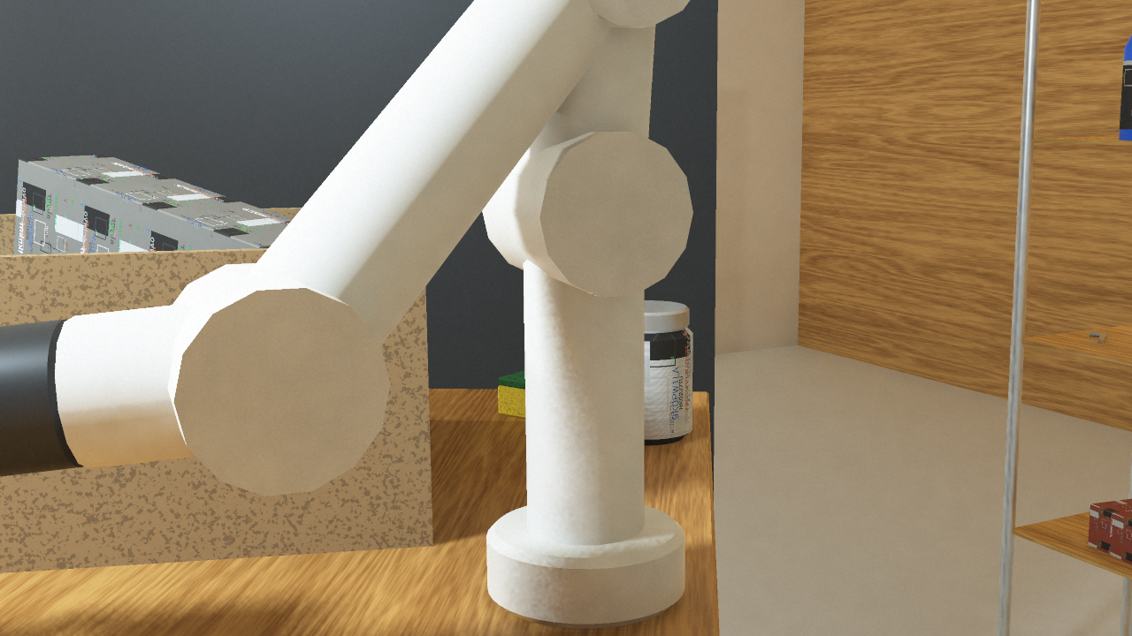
Point (x=211, y=632) further away than point (x=5, y=437)? True or false?
true
Guess how far point (x=852, y=224) is from the lens. I need it in millimeters.
4874
How far back from the lens is point (x=19, y=486) (millimeters)?
675
How far into the scene is point (x=399, y=278), counting from the camera (millimeters)?
495
How far is point (x=699, y=172) from me, looking through this camera (millimeters)?
1372
Straight-line distance, point (x=399, y=278) to point (x=5, y=437) (millimeters)?
154
Distance, point (x=19, y=486) to point (x=699, y=172) (millimeters)?
857
Guess how far point (x=484, y=155) is from the lens. I need it in millimeters.
520
